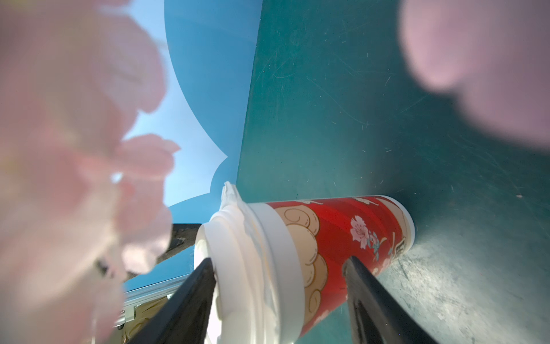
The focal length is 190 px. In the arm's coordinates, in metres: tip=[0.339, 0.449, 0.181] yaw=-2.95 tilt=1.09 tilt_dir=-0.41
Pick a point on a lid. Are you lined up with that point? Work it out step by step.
Lid: at (226, 247)
Where the gripper would land if it went straight down: (275, 276)
Offset right in the picture ≈ -0.009 m
Offset up in the picture ≈ 0.014 m
Picture right, in the arm's axes = (cos(yaw), sin(yaw)) = (cos(-2.95), sin(-2.95)) = (-0.982, -0.190)
Picture up, in the arm's axes = (-sin(yaw), cos(yaw)) = (0.190, -0.982)
Move = offset right * picture right + offset up * picture up = -0.009 * (-0.982, -0.190) + 0.014 * (0.190, -0.982) = (0.011, -0.012) m
Goal = tip + move = (0.339, 0.449) + (0.011, -0.012) = (0.350, 0.437) m
Length of the move = sqrt(0.011^2 + (-0.012)^2) = 0.016 m
Lined up (within 0.02 m)? 0.016 < 0.02, so yes
